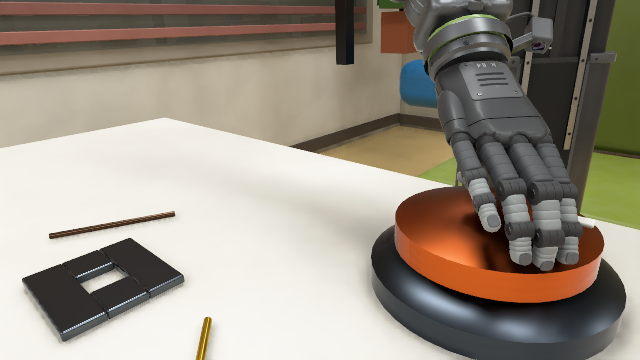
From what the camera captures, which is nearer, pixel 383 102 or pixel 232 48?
pixel 232 48

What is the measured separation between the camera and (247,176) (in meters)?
0.565

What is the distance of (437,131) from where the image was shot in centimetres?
378.8

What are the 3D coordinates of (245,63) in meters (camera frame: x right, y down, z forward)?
(-0.467, -0.731, 2.555)

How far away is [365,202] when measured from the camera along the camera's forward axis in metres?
0.468

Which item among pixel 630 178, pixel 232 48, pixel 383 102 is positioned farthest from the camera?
pixel 383 102

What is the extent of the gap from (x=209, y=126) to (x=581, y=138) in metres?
2.101

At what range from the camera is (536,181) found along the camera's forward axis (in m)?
0.229

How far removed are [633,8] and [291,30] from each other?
1927 mm

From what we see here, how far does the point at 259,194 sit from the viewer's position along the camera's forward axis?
0.502 metres

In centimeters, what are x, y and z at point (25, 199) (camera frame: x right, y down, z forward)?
(-37.1, 2.5, 51.3)

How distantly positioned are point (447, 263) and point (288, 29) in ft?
8.711

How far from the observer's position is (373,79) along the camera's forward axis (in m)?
3.574

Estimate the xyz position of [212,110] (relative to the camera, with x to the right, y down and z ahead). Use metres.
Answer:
(-0.647, -0.419, 2.454)

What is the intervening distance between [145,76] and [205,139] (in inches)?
62.48

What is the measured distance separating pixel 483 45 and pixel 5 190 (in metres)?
0.605

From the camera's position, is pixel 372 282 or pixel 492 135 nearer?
pixel 492 135

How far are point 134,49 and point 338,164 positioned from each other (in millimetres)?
1828

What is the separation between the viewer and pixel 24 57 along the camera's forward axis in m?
1.712

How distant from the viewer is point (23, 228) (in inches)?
17.12

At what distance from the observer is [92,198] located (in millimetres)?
508

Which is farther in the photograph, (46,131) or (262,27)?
(262,27)

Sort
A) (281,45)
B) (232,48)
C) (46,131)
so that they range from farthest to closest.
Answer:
(281,45) → (232,48) → (46,131)
